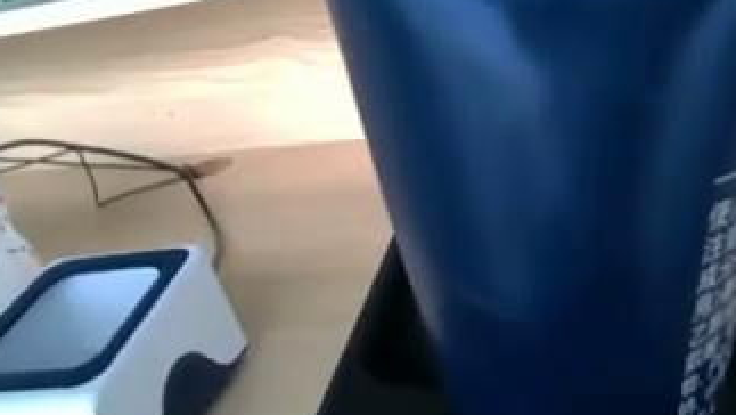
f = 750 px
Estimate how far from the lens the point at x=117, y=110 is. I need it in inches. roughly 31.4 in
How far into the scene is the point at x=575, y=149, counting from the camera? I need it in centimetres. roughly 4.8 cm
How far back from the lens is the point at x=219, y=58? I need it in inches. roughly 27.9 in
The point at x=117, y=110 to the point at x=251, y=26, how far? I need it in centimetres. roughly 19.9 cm
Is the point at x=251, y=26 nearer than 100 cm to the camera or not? yes
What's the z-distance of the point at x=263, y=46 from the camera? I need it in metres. roughly 0.684 m
